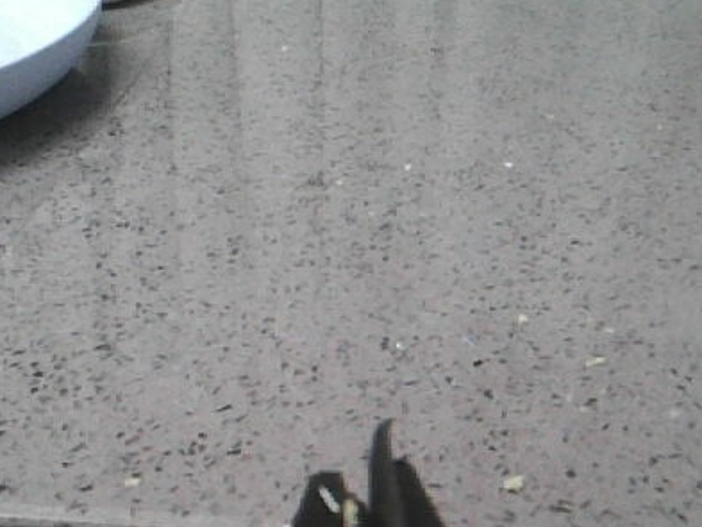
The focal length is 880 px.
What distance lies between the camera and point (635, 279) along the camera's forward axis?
24.5 centimetres

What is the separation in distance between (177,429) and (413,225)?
0.11 m

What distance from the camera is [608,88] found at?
1.187 ft

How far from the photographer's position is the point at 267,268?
24.9cm

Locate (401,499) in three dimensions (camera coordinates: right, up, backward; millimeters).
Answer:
(6, -27, -100)

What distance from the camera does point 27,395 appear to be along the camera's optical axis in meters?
0.20

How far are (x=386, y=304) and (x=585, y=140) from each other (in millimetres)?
126

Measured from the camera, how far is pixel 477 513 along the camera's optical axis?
0.17 metres

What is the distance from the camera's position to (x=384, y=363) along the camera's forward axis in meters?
0.21

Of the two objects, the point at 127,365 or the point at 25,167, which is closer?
the point at 127,365

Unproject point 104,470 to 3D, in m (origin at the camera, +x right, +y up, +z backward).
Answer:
(-0.052, -0.044, -0.184)

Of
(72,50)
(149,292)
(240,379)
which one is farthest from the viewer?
(72,50)

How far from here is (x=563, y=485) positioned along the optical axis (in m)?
0.18

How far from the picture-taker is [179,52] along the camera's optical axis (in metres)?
0.39

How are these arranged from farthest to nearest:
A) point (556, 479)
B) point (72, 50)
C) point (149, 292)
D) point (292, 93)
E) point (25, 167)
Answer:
point (292, 93) > point (72, 50) > point (25, 167) > point (149, 292) > point (556, 479)

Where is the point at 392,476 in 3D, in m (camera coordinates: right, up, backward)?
(0.005, -0.026, -0.108)

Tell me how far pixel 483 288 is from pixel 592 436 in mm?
60

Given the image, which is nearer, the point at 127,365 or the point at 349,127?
the point at 127,365

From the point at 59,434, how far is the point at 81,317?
44mm

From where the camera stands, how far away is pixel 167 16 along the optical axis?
0.43 meters

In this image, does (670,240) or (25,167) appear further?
(25,167)

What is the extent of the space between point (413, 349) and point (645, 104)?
18.3 cm

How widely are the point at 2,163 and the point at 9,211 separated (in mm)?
36
